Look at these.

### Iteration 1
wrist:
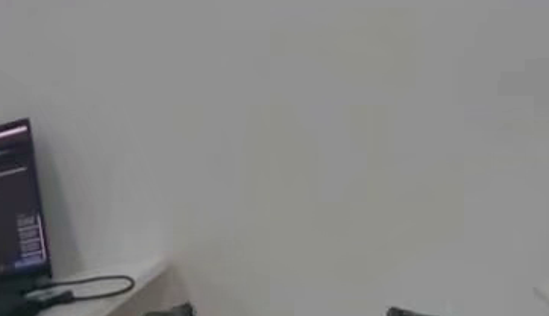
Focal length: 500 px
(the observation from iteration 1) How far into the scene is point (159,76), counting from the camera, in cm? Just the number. 76
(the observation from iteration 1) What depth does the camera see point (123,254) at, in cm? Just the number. 78

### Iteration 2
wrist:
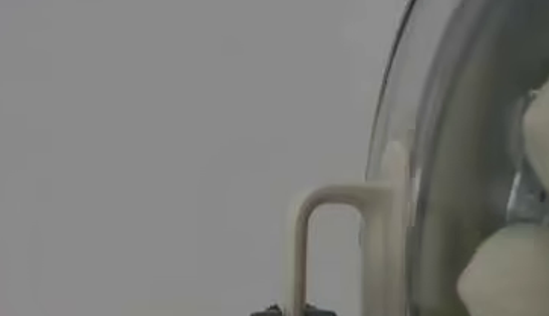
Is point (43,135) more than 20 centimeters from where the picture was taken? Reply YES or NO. YES
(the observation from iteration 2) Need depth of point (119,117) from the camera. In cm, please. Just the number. 54
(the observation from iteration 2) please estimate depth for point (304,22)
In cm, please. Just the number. 54
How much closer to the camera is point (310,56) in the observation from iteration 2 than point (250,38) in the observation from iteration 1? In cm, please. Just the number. 19
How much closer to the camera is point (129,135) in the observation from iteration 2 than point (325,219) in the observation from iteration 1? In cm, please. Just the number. 18
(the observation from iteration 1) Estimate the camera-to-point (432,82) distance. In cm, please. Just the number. 68
